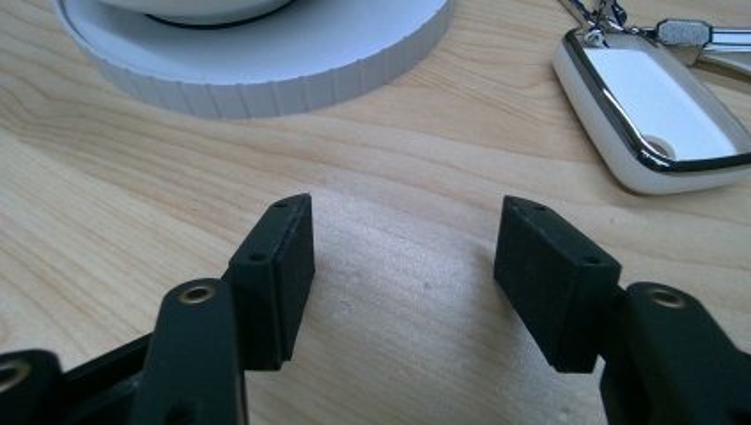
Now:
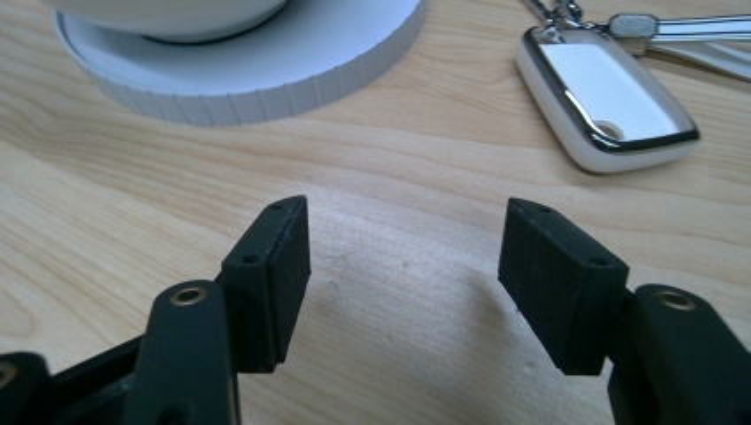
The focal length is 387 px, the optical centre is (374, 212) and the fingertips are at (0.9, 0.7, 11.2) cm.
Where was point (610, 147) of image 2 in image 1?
[660, 166]
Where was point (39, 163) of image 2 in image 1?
[27, 149]
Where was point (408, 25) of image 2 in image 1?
[437, 20]
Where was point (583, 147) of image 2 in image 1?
[628, 164]
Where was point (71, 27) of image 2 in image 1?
[71, 2]
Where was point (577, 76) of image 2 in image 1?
[623, 85]
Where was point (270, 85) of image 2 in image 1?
[284, 77]
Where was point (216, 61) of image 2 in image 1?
[227, 47]
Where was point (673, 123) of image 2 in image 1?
[732, 143]
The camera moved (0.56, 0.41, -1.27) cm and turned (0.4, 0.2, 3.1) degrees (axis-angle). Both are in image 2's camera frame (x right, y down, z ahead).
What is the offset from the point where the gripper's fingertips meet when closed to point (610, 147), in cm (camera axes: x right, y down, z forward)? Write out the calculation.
Match in image 1: (660, 166)
Lens distortion: small
Without the rotation = (660, 166) rotated by (-0.4, -0.2, -3.1) degrees = (655, 154)
Parallax in x = 655 - 610 = 45 px
Pixels from centre = 655 - 374 = 281 px
Depth = (focal length * move right - pixels from centre * move ahead) / parallax = (387 * 0.56 - 281 * (-1.27)) / 45 = (216.72 - (-356.87)) / 45 = 573.59 / 45 = 12.7 cm
Right of the camera = (x - centre x) * depth / focal length = (610 - 374) * 12.7 / 387 = 7.7 cm
Down from the camera = (y - centre y) * depth / focal length = (147 - 212) * 12.7 / 387 = -2.1 cm
Offset = (right, down, depth) - fingertips = (7.7, -2.1, 12.7) - (0.9, 0.7, 11.2) = (6.8, -2.8, 1.5) cm
Between the fingers? no
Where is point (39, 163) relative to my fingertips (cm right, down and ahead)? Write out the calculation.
Match in image 1: (27, 149)
Lens distortion: small
Without the rotation = (27, 149) rotated by (-0.4, -0.2, -3.1) degrees = (22, 171)
Parallax in x = 22 - 39 = -17 px
Pixels from centre = 22 - 374 = -352 px
Depth = (focal length * move right - pixels from centre * move ahead) / parallax = (387 * 0.56 - (-352) * (-1.27)) / (-17) = (216.72 - 447.04) / (-17) = -230.32 / (-17) = 13.5 cm
Right of the camera = (x - centre x) * depth / focal length = (39 - 374) * 13.5 / 387 = -11.7 cm
Down from the camera = (y - centre y) * depth / focal length = (163 - 212) * 13.5 / 387 = -1.7 cm
Offset = (right, down, depth) - fingertips = (-11.7, -1.7, 13.5) - (0.9, 0.7, 11.2) = (-12.6, -2.4, 2.3) cm
Between the fingers? no
